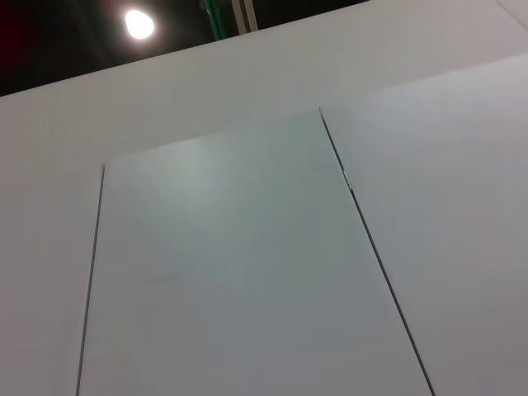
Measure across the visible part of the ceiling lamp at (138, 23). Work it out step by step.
Physical span ≈ 14.9 cm
Endpoints: (127, 29), (150, 18)
Apparent span = √((150 − 127)² + (29 − 18)²) = 25 px
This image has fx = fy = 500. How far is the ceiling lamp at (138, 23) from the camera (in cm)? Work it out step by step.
Depth = focal length × physical span / apparent span = 500 × 14.9 / 25 = 298.0 cm
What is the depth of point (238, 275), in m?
0.68
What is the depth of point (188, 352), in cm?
61.2
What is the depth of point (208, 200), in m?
0.80
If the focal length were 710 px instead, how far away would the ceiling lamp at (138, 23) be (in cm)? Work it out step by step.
Depth = focal length × physical span / apparent span = 710 × 14.9 / 25 = 423.2 cm
